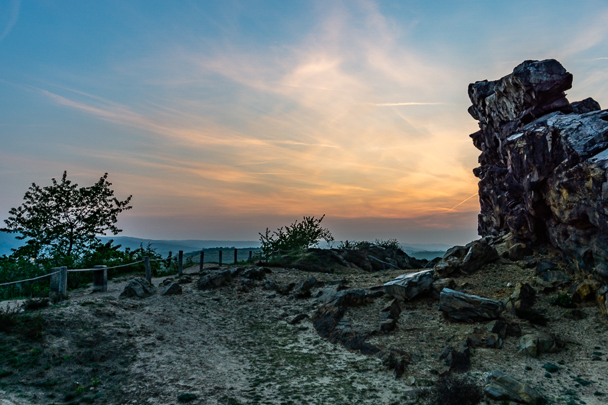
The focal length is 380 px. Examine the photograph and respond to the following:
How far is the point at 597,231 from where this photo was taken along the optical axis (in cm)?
1652

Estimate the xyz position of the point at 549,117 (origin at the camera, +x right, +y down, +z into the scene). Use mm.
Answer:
(15188, -5229, 21533)

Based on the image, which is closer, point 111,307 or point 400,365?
point 400,365

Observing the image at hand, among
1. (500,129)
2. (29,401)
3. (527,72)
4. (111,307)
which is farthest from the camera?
(500,129)

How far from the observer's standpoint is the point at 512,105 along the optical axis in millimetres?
25788

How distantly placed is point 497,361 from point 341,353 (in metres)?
6.48

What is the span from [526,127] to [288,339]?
1935 cm

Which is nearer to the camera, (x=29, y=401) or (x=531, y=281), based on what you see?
(x=29, y=401)

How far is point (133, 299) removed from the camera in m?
22.5

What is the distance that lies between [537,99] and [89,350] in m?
28.1

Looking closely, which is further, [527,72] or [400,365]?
[527,72]

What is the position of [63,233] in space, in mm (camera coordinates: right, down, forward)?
(-21068, 2623, 35719)

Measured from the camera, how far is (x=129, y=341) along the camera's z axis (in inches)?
664

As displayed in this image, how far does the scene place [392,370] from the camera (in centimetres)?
1484

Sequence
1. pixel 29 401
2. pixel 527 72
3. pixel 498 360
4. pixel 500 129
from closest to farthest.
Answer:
pixel 29 401 → pixel 498 360 → pixel 527 72 → pixel 500 129

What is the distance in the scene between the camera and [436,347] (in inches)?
634

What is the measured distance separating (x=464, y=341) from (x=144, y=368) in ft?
41.6

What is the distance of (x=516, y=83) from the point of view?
2452cm

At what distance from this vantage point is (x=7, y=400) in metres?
11.5

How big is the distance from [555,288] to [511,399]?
9980 millimetres

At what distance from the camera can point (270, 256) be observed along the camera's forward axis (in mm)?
42226

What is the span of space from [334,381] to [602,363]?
10.4 metres

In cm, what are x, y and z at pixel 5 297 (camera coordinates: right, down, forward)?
(-1579, 504, 2208)
